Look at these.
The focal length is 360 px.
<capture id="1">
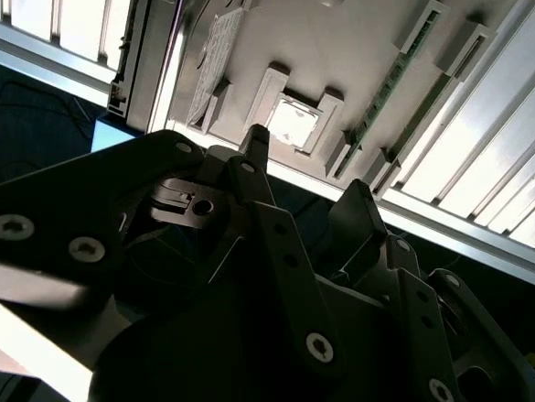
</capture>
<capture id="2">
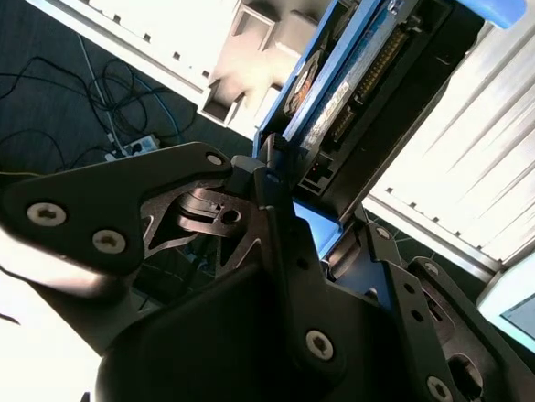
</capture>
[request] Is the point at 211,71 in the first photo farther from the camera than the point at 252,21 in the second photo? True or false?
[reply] false
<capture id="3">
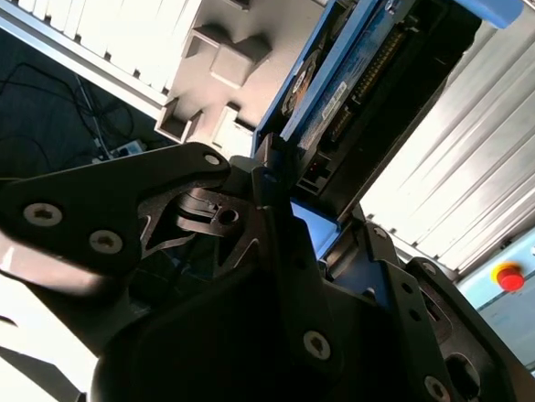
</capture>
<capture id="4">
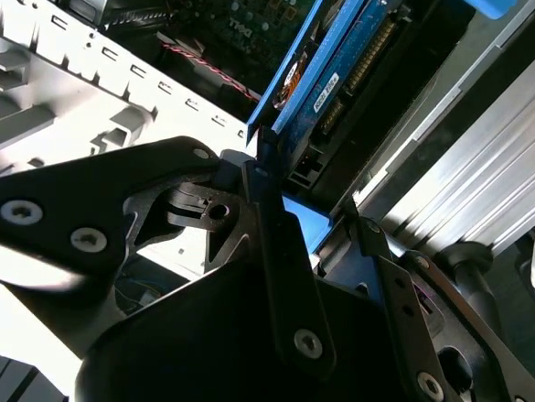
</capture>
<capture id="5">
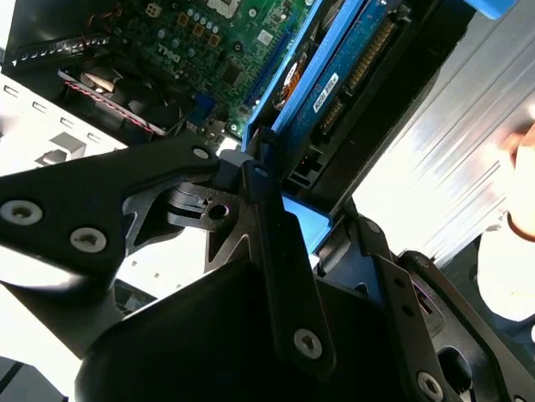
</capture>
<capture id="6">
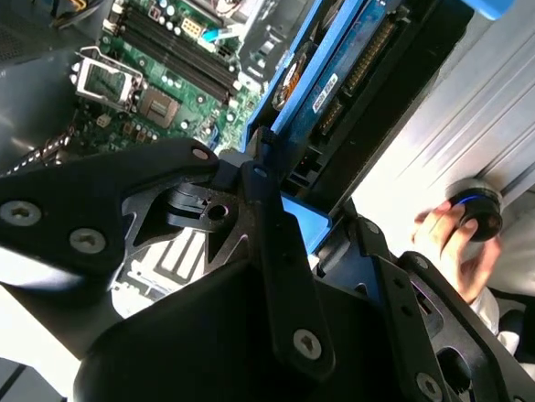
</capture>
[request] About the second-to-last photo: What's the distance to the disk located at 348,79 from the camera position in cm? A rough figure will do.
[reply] roughly 12 cm
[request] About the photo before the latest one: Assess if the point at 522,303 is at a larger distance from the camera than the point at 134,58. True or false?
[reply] true
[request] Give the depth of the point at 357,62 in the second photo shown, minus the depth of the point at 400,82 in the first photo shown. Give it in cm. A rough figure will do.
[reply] -15 cm
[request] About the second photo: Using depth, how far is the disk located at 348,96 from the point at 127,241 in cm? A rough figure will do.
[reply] roughly 9 cm
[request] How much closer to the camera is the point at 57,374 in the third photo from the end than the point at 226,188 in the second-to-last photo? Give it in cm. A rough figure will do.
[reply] 5 cm
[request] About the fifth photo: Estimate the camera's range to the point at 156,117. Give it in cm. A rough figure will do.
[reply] roughly 31 cm
